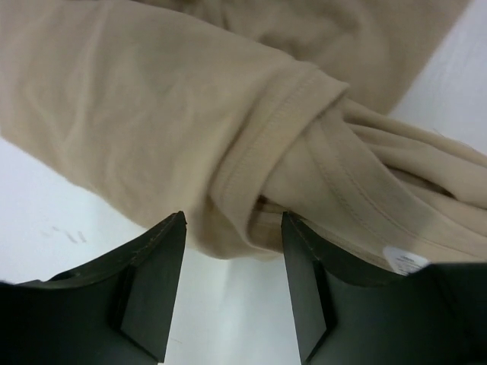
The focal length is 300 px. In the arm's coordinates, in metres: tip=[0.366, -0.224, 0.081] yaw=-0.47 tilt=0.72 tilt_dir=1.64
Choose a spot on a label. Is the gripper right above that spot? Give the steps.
Label: pixel (405, 262)
Spot straight below the gripper: (239, 214)
Error right in the image ≈ 0.081 m
Error up in the image ≈ -0.018 m
Image right, in the arm's axes = (cos(yaw), sin(yaw)) = (cos(-0.47), sin(-0.47)) = (0.892, -0.453)
Image up, in the arm's axes = (-sin(yaw), cos(yaw)) = (0.453, 0.892)
Move = error right · image right + error up · image up = 0.081 · (0.892, -0.453) + (-0.018) · (0.453, 0.892) = (0.064, -0.053) m
New position = tip + move = (0.366, -0.224) + (0.064, -0.053) = (0.430, -0.277) m
Distance to move = √(0.064² + (-0.053)²) = 0.083 m
Lined up (within 0.02 m)? 0.083 ≥ 0.02, so no
